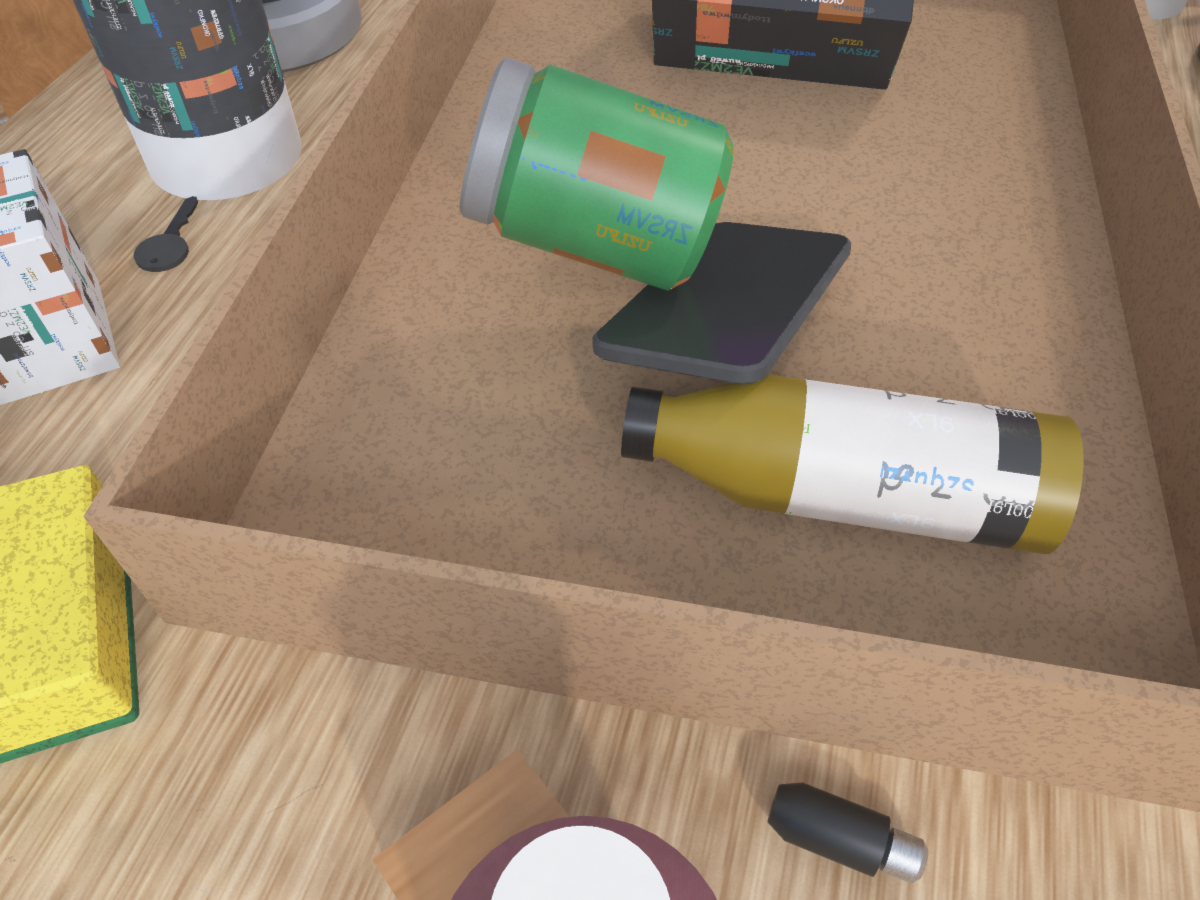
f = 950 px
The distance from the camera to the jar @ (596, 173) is three hundred seventy-eight millimetres.
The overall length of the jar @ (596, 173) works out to one hundred two millimetres.
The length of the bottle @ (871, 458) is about one hundred seventy-two millimetres.
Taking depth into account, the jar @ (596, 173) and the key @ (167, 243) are two hundred sixty-two millimetres apart.
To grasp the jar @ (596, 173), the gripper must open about seventy-one millimetres.
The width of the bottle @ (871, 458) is fifty-three millimetres.
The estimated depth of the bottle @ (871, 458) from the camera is three hundred fifty-seven millimetres.
